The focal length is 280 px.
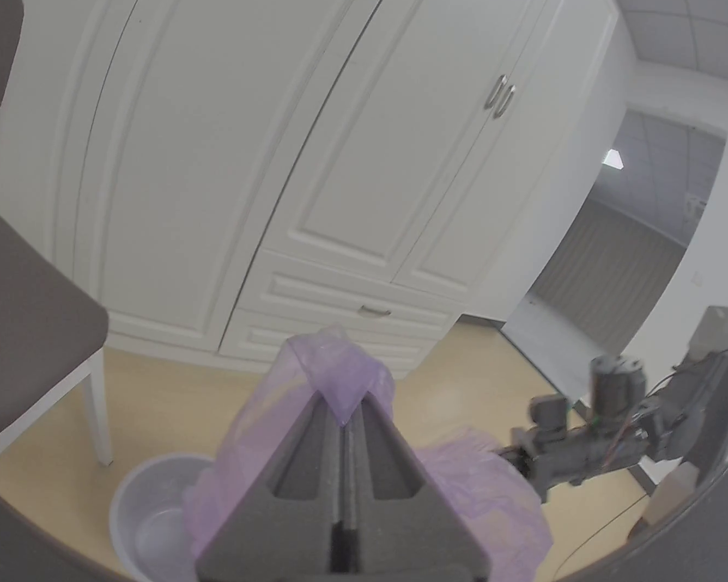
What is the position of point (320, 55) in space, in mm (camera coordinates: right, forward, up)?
(-75, 404, 430)

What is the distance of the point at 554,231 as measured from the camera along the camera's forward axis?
209.1 centimetres

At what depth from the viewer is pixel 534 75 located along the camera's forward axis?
589 mm

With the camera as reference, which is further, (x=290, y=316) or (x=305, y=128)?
(x=290, y=316)

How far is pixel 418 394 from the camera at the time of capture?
1216 millimetres

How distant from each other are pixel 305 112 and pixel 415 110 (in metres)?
0.25

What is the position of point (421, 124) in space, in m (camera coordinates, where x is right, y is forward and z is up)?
(0.138, 0.570, 0.373)

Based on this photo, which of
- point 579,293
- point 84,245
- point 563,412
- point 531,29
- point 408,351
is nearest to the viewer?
point 563,412

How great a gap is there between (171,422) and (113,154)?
62.1 centimetres

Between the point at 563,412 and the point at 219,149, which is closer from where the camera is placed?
the point at 563,412

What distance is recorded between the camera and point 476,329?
228.5 centimetres

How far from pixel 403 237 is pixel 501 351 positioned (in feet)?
5.92

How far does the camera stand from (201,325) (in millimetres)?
670

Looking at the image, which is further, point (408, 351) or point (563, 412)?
point (408, 351)

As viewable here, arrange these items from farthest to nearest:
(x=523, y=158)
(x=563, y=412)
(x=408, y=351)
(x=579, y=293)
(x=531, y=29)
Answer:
(x=579, y=293)
(x=408, y=351)
(x=523, y=158)
(x=531, y=29)
(x=563, y=412)

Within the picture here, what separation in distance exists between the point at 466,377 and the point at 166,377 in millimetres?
1422

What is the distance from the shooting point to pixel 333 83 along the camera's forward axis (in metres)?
0.45

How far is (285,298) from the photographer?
714mm

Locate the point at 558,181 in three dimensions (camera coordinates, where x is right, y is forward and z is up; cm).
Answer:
(145.4, 175.2, 74.8)

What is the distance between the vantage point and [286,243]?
62.3cm

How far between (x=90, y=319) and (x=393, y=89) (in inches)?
25.70

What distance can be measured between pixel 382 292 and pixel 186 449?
0.66 metres

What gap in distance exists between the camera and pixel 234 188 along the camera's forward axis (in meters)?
0.50
